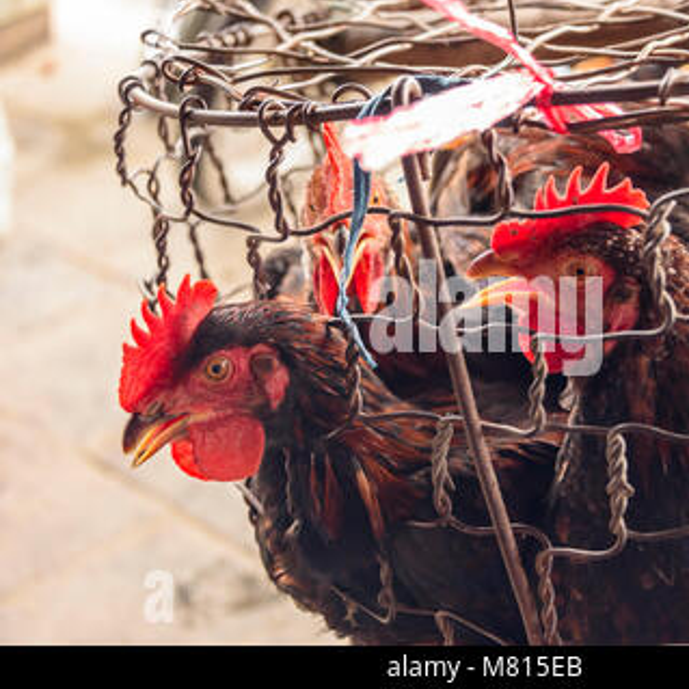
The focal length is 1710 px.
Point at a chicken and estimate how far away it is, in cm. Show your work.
Position in the image: (322, 463)
Opposite edges: (132, 325), (521, 623)
Size in pixels = sqrt((521 - 132)^2 + (623 - 325)^2) = 490 px
Actual size: about 17.5 cm
Depth = focal length * actual size / size in pixels = 1710 * 17.5 / 490 = 61.1 cm
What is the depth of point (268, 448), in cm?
62.1
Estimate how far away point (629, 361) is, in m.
0.584
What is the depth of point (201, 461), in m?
0.613
